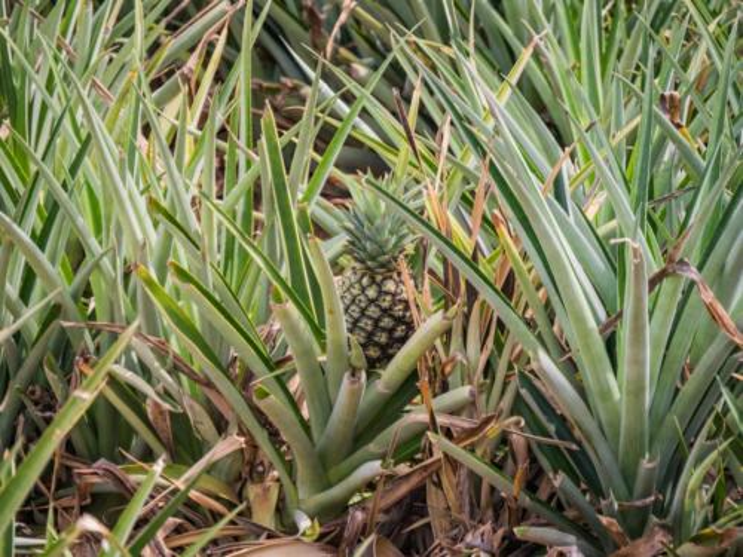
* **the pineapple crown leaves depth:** 299 centimetres
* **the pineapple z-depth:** 302 centimetres
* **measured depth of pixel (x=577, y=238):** 294 centimetres
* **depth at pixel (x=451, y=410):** 294 centimetres
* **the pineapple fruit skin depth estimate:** 301 centimetres
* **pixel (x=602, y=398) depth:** 282 centimetres
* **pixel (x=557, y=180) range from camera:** 312 centimetres
